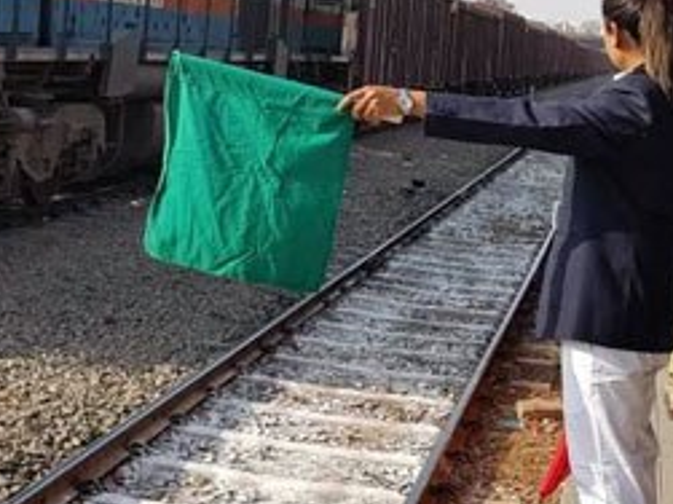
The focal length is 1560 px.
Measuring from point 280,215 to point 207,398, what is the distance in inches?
96.6

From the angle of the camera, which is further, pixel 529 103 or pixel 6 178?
pixel 6 178

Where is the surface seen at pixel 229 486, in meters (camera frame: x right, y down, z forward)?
(-0.47, 1.02, 6.79)

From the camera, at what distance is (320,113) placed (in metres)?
5.97

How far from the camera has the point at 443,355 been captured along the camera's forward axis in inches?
389

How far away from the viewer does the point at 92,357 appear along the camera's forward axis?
29.7 feet

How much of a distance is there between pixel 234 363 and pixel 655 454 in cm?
479

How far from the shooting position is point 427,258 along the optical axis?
14.2 metres

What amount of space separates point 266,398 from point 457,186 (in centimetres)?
1338

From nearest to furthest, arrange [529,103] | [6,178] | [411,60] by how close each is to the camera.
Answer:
1. [529,103]
2. [6,178]
3. [411,60]

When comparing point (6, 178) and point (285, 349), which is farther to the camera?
point (6, 178)

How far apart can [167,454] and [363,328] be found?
351 centimetres

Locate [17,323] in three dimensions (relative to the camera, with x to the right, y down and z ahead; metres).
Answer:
(-2.02, 0.45, 9.84)

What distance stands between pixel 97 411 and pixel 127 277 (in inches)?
160

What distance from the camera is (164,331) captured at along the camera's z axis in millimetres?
10042

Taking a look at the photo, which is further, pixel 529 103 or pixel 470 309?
pixel 470 309

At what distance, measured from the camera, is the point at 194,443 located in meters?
7.43

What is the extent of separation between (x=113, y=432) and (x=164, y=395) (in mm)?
955

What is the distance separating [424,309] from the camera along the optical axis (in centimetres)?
1148

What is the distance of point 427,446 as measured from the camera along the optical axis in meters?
7.69

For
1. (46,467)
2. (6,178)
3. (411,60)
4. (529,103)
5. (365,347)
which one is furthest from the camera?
(411,60)

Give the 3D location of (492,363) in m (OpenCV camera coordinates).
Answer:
(0.97, 0.69, 9.73)

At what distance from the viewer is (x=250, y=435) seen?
764cm
